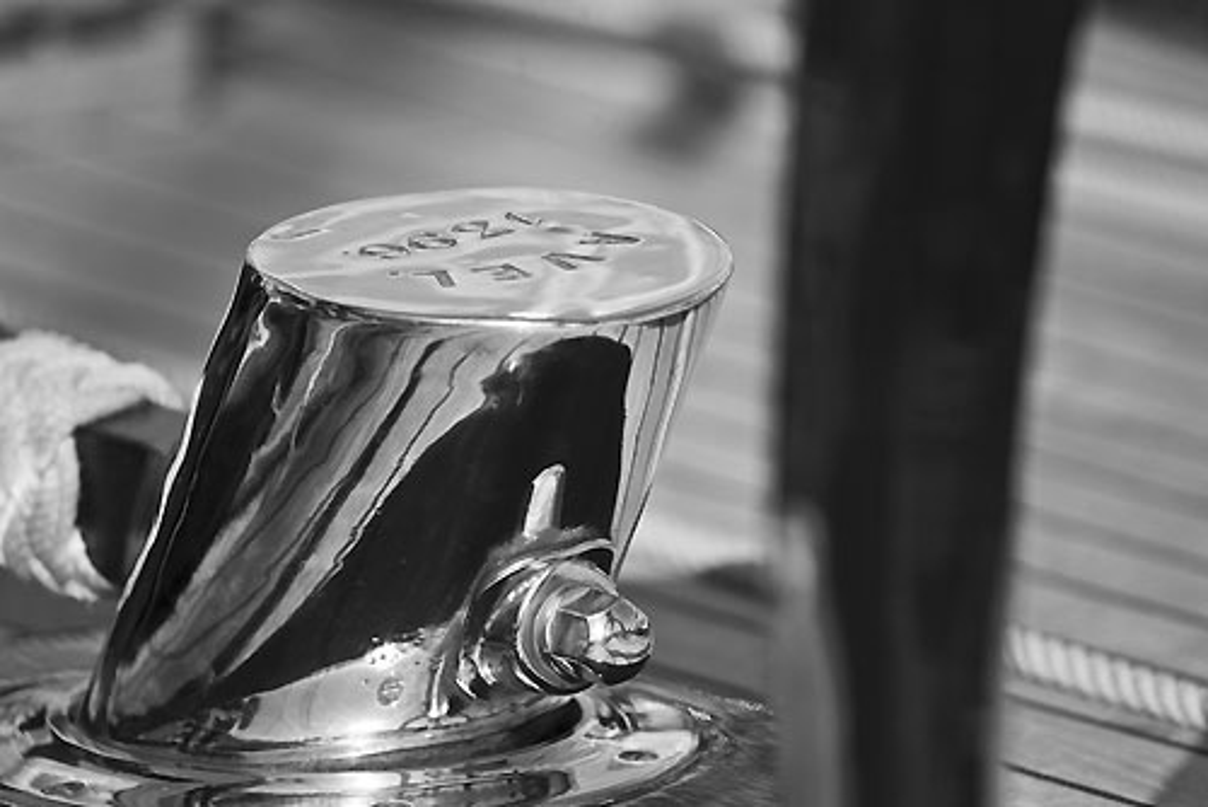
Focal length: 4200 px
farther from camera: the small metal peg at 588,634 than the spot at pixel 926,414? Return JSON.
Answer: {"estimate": true}
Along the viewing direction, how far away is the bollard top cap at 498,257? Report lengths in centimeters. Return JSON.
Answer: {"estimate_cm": 98.6}
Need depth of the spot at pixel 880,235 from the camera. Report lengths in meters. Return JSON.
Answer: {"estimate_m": 0.611}
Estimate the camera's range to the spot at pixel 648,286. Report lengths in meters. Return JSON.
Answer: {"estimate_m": 0.967}
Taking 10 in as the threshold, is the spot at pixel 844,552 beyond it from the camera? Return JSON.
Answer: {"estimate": true}
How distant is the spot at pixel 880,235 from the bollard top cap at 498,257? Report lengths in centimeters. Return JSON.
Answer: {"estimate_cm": 38.1}
